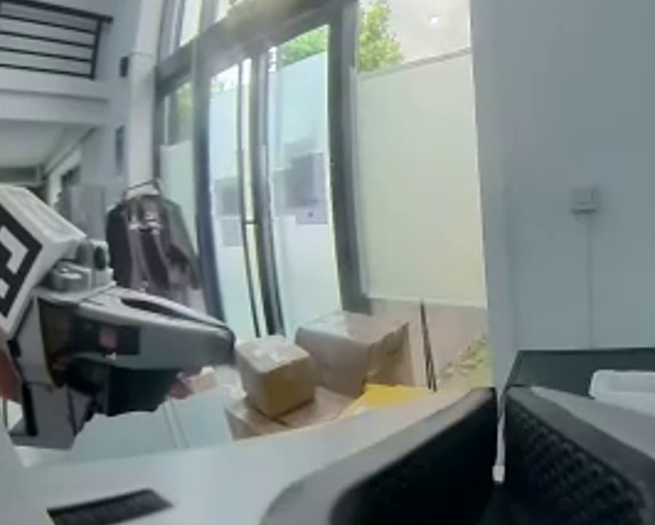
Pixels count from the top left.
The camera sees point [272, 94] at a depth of 2.56 metres.
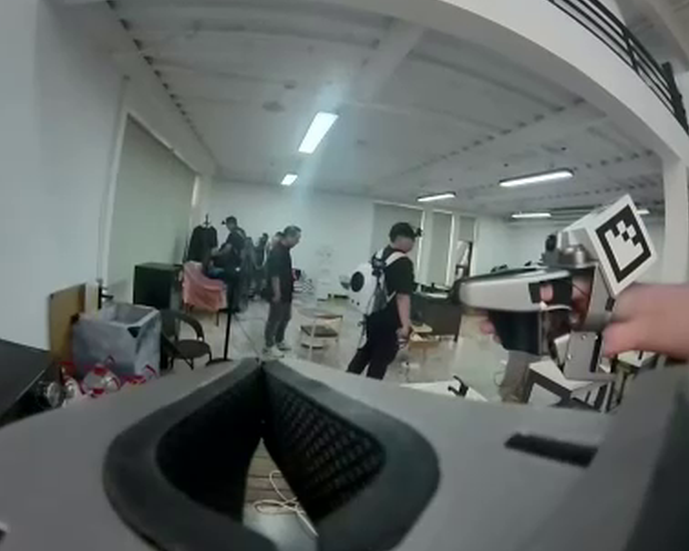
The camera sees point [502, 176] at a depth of 4.83 metres.
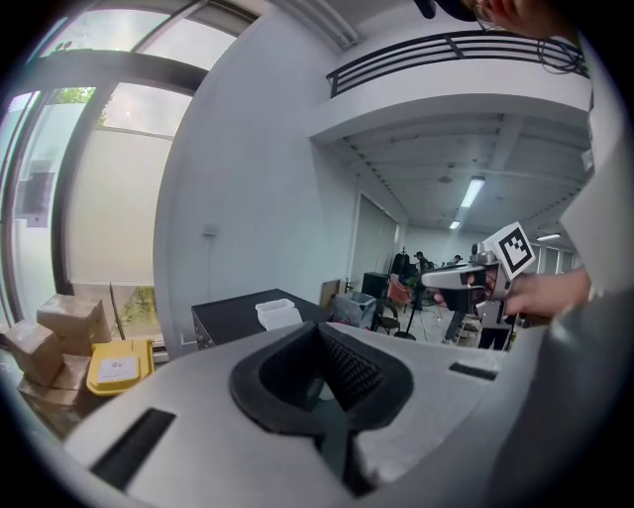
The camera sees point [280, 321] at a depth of 0.59 metres.
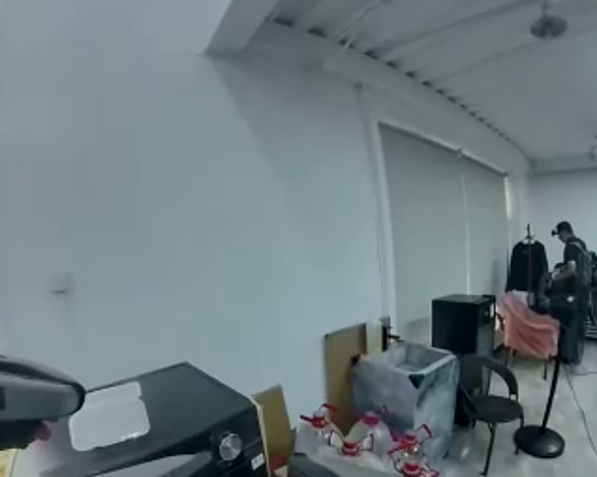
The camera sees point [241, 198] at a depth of 1.50 metres.
